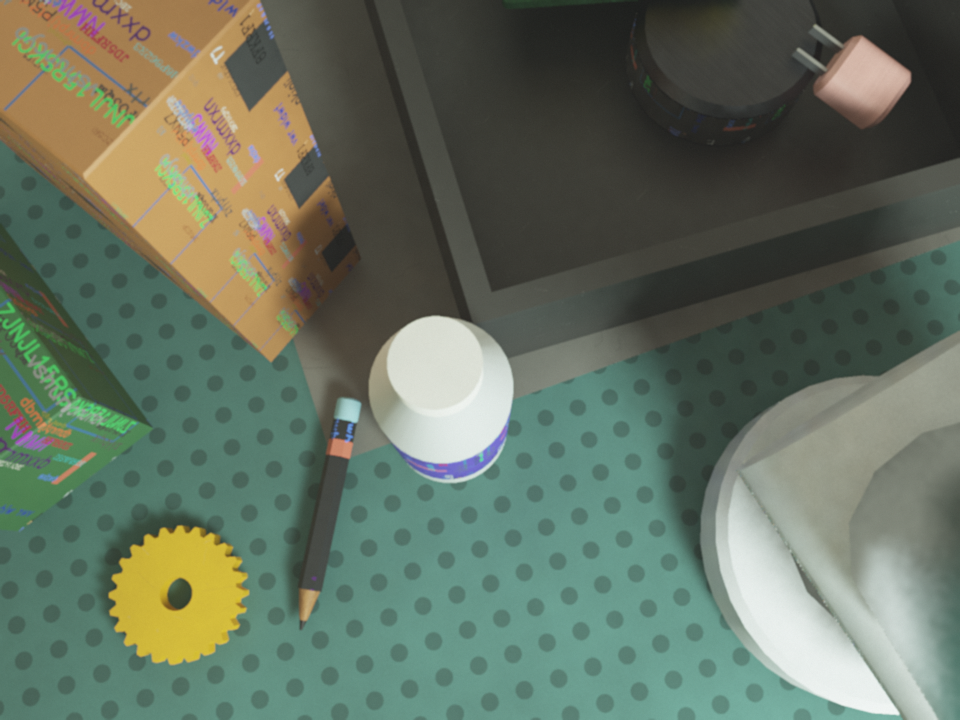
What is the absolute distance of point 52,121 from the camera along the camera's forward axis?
22.5 centimetres

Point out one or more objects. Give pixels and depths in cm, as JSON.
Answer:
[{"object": "pencil", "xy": [327, 505], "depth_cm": 39.2}, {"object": "gear", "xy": [152, 603], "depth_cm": 38.5}]

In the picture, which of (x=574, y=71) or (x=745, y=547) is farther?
(x=574, y=71)

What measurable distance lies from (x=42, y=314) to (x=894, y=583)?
32.9 centimetres

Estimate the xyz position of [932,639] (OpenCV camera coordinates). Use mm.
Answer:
(76, 47, 155)

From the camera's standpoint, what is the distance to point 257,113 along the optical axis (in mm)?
269

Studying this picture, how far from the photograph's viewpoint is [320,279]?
0.400m

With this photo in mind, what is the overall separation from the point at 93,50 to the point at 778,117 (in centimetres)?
30.3

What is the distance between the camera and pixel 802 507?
0.291 metres

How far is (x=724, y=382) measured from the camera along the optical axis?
41.4 cm

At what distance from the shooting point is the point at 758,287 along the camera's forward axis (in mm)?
423

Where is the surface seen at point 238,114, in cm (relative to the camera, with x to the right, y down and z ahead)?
(-6.9, -7.0, 26.0)

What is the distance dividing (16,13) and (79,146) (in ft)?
0.136

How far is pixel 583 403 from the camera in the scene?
1.354 ft

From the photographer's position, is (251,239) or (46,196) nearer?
(251,239)

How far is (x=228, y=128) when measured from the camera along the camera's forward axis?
261 millimetres

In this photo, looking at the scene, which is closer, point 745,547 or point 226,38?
point 226,38

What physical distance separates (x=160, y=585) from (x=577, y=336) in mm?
210
